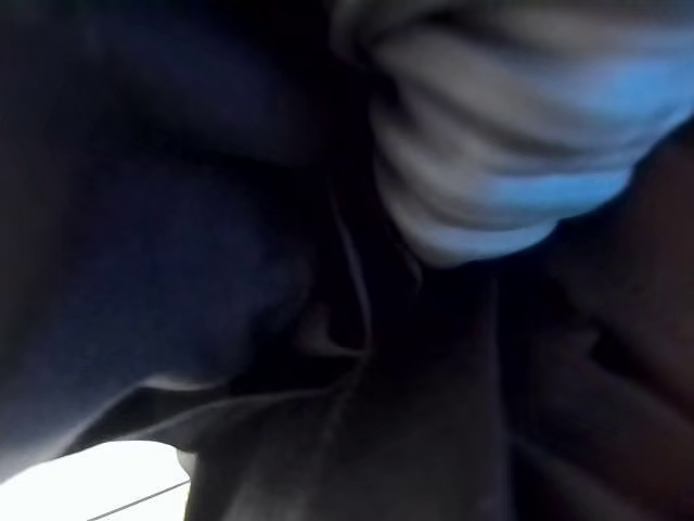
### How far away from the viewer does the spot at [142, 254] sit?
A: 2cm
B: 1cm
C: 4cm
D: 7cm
D

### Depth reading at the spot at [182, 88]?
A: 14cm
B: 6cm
B

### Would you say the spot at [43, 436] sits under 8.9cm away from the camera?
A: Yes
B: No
A

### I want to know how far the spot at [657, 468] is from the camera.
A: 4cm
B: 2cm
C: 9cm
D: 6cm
D

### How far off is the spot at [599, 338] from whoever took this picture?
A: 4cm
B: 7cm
B

